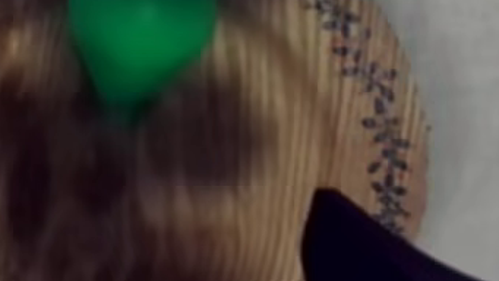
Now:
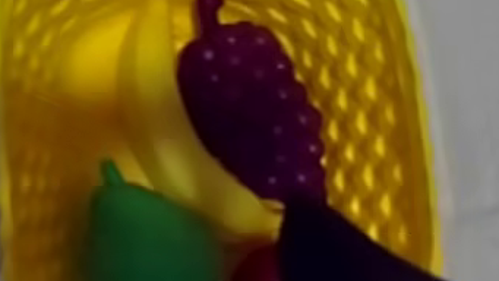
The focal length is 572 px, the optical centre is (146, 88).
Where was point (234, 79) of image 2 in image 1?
out of view
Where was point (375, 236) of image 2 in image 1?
out of view
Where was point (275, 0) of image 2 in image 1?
out of view
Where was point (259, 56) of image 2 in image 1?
out of view
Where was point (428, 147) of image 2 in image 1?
out of view
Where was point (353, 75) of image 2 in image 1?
out of view
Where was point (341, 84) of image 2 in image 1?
out of view
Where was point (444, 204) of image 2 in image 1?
out of view
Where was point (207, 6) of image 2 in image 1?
out of view
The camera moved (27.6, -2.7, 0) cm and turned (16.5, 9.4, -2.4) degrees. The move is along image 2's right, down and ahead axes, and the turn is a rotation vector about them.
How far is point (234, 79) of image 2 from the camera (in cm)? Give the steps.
Match in image 1: out of view, so can't triangulate
Depth ~ 28.0 cm
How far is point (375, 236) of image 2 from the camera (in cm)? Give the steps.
Match in image 1: out of view, so can't triangulate
Depth ~ 25.9 cm
